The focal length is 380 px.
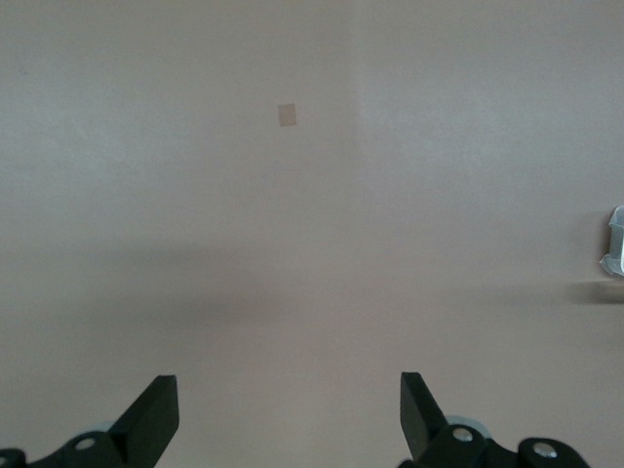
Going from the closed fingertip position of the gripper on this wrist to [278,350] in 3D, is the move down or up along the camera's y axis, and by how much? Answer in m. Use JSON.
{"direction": "down", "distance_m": 0.110}

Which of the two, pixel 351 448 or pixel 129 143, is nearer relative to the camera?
pixel 129 143

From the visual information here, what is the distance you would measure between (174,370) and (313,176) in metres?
0.367

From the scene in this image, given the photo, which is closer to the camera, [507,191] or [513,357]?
[507,191]

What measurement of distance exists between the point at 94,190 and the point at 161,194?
0.098 meters

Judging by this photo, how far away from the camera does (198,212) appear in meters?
0.548

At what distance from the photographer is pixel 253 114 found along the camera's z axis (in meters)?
0.528

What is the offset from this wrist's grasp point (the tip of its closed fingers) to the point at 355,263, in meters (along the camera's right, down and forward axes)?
(0.070, -0.025, 0.396)

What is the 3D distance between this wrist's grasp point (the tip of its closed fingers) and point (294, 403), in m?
0.473

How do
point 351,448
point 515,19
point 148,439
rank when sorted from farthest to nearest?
point 351,448
point 515,19
point 148,439

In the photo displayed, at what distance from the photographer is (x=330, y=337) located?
578mm

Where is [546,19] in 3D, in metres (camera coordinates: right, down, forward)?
(0.316, -0.299, 0.511)

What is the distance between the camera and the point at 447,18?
1.674ft

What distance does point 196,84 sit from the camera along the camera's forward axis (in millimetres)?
522

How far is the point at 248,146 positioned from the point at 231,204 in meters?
0.085

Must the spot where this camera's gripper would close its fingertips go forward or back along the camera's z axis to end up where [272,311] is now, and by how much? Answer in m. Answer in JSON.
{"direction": "forward", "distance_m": 0.407}

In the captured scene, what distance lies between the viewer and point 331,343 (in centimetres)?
57.9

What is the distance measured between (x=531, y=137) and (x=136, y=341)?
65.8 cm

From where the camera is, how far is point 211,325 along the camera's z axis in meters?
0.574

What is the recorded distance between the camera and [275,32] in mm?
512

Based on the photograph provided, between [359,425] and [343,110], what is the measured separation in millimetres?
484

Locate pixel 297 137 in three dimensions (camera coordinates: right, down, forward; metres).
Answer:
(-0.024, -0.142, 0.533)

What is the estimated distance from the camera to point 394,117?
0.530m

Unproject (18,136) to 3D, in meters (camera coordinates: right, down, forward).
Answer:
(-0.421, -0.145, 0.531)

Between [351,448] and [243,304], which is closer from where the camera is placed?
[243,304]

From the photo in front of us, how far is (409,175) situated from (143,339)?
0.469 meters

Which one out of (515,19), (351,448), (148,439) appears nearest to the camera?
(148,439)
